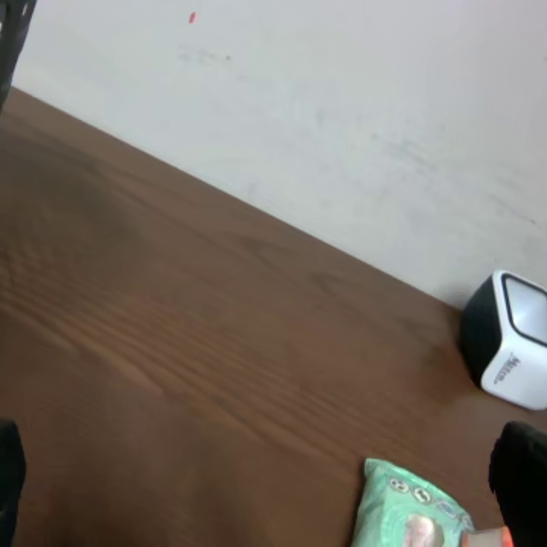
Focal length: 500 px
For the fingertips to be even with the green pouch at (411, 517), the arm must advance 12.2 cm.
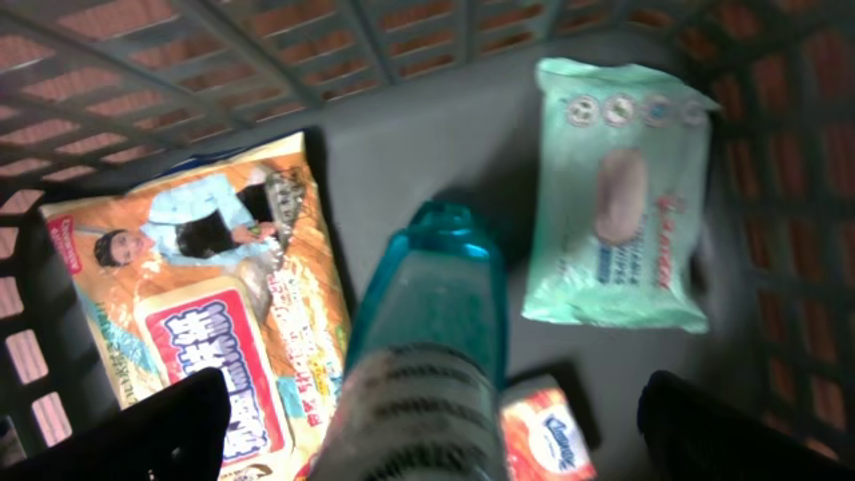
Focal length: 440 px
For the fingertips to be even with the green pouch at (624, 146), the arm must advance 11.6 cm.
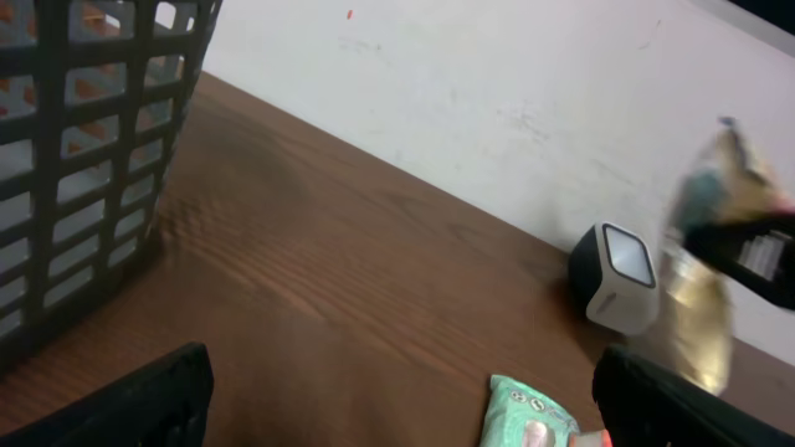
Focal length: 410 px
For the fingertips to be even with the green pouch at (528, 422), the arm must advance 12.3 cm.
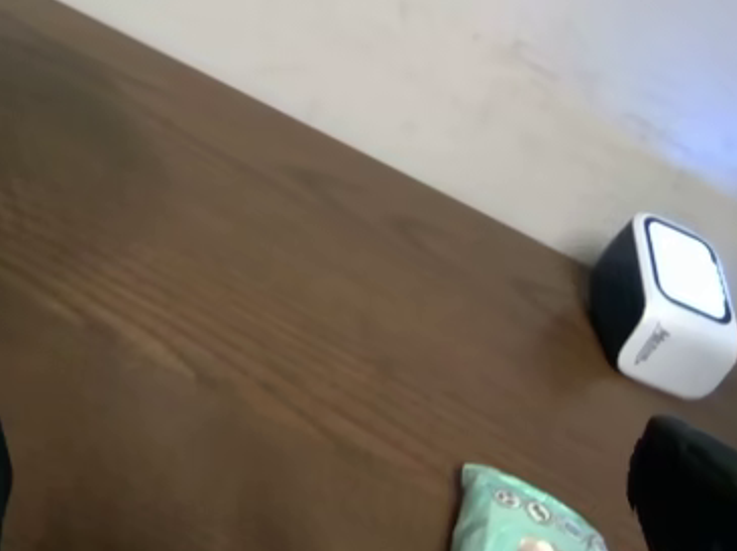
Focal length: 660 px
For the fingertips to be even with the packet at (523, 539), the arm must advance 12.3 cm.
